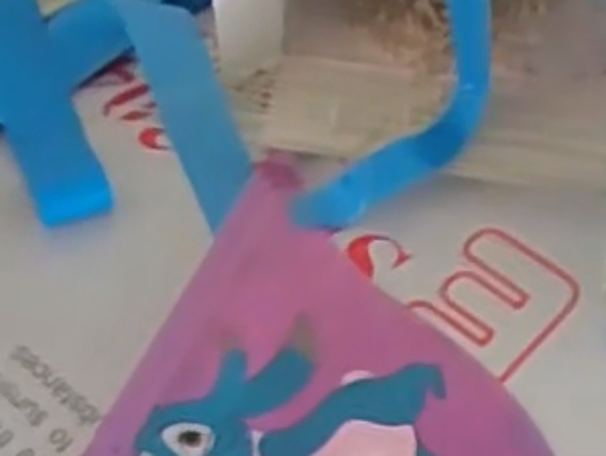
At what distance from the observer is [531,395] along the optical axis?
62.3cm

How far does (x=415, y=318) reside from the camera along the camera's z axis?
0.654 meters

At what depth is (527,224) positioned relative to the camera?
2.259ft

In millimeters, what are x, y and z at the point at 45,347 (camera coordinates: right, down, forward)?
(-133, 61, 645)

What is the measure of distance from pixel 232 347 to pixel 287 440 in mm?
64

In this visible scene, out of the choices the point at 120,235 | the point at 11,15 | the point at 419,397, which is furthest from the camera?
the point at 11,15

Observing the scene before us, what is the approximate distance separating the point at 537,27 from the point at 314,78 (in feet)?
0.473

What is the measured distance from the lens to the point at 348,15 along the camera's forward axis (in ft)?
2.610

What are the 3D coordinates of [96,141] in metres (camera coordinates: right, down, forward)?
(-0.119, -0.049, 0.728)

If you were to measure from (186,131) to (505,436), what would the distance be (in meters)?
0.262

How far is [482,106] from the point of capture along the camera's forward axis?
0.722 meters

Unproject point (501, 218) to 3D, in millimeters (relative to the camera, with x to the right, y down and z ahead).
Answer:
(109, -5, 691)

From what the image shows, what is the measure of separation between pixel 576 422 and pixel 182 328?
0.206 meters

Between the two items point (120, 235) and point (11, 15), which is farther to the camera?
point (11, 15)

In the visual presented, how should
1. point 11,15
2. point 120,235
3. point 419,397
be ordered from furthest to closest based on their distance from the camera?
point 11,15, point 120,235, point 419,397

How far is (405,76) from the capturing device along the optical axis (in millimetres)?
759

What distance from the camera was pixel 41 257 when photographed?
0.680 m

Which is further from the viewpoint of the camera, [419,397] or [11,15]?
[11,15]

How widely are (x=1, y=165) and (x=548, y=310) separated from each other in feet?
1.036

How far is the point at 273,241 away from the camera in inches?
27.06

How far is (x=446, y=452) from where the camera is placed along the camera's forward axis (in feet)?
1.981

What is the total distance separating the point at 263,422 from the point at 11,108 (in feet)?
0.830

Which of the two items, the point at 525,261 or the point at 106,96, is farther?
the point at 106,96
